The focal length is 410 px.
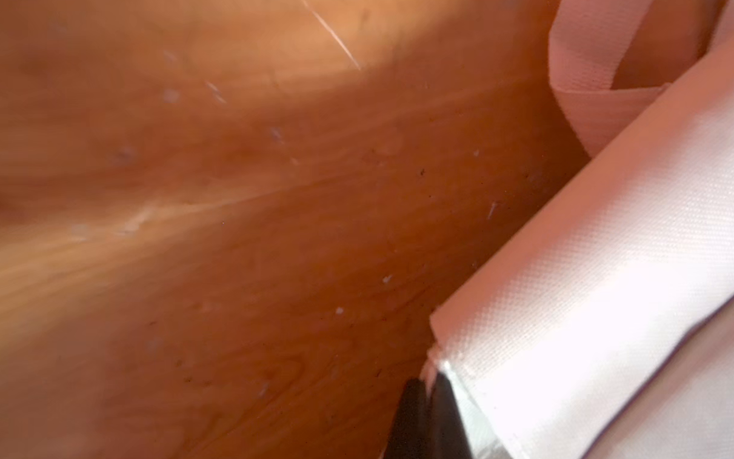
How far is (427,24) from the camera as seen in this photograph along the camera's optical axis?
0.119 metres

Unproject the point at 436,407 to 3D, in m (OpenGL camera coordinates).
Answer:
(0.015, -0.033, -0.086)

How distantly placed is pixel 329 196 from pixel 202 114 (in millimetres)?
42

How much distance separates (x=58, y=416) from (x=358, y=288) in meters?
0.088

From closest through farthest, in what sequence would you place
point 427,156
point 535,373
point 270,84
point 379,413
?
point 535,373
point 270,84
point 427,156
point 379,413

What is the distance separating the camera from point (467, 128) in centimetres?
13.6

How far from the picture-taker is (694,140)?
88 mm

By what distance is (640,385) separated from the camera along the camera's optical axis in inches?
4.08

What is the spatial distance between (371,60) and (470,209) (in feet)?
0.205

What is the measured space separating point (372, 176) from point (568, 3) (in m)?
0.089

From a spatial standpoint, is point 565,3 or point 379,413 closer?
point 565,3

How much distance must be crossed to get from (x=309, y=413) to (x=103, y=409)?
0.061 metres

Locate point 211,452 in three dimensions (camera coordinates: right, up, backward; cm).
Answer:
(-4.9, -6.6, -15.4)

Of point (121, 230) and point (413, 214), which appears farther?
point (413, 214)

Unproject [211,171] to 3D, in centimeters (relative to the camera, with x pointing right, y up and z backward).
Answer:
(-4.2, 1.6, -12.0)

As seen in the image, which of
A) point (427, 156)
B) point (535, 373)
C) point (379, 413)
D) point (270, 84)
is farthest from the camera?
point (379, 413)

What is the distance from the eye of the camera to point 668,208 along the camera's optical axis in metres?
0.090

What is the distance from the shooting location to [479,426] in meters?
0.097

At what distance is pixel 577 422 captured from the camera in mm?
102

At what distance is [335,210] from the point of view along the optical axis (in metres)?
0.134

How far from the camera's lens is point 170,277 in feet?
0.422

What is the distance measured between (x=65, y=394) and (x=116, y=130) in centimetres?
7.2

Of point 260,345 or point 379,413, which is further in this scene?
point 379,413
